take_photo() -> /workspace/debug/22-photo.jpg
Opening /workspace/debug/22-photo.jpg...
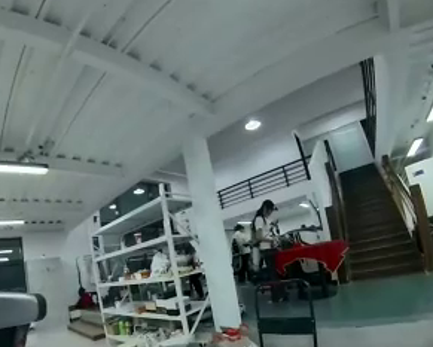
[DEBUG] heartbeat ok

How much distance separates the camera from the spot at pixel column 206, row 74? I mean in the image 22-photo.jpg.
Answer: It's roughly 2.35 m from the lens.
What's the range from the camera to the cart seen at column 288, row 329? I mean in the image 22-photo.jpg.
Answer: About 1.47 m.
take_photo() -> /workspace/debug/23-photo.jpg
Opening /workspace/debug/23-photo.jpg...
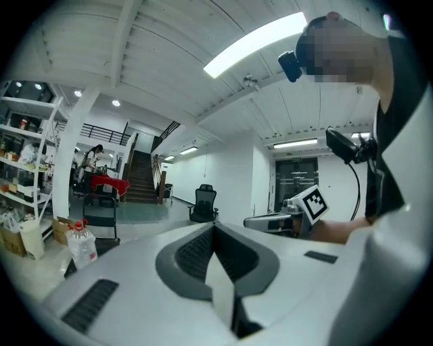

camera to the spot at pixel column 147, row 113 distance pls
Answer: It's about 5.69 m away.
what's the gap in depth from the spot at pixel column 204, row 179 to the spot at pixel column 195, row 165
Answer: It's 0.64 m deeper.
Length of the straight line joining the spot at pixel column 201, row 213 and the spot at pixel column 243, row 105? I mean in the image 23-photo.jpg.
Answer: 2.56 m
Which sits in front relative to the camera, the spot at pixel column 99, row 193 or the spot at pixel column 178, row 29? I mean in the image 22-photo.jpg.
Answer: Closer: the spot at pixel column 178, row 29
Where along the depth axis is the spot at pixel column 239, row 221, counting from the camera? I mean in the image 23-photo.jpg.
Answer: Its depth is about 2.53 m.
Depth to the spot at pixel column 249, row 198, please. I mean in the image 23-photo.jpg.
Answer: Close to 2.47 m.
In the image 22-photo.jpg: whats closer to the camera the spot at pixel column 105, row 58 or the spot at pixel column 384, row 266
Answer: The spot at pixel column 105, row 58 sits closer.
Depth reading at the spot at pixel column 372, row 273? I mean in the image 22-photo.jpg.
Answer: Roughly 3.00 m from the viewpoint.
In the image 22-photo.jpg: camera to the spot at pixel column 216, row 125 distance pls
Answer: Looks like 2.81 m.
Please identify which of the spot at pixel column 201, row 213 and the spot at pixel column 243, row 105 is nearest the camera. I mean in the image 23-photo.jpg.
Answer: The spot at pixel column 243, row 105 is closest.
